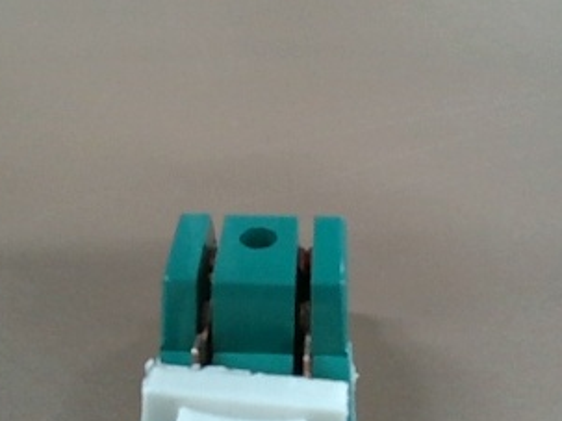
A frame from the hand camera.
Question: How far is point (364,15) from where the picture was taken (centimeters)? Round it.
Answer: Its depth is about 45 cm.

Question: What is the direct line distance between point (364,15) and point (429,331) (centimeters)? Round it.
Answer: ~28 cm

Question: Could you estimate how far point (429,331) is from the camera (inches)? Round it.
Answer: Depth: 8 in.

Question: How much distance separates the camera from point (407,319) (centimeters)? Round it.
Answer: Maybe 22 cm.

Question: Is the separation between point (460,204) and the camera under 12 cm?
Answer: No.

